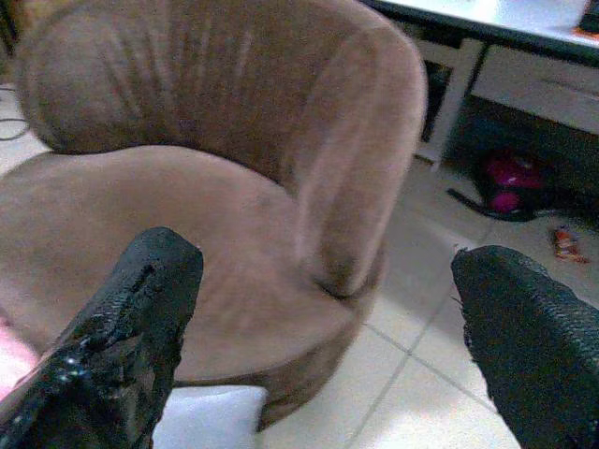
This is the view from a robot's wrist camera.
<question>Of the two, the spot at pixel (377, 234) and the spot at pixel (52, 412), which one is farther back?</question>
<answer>The spot at pixel (377, 234).</answer>
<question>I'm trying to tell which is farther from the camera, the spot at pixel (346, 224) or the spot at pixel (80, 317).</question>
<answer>The spot at pixel (346, 224).</answer>
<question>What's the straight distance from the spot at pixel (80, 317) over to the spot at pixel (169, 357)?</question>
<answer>Approximately 2.1 cm.</answer>
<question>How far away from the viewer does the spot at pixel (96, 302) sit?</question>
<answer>Approximately 6.5 cm.</answer>
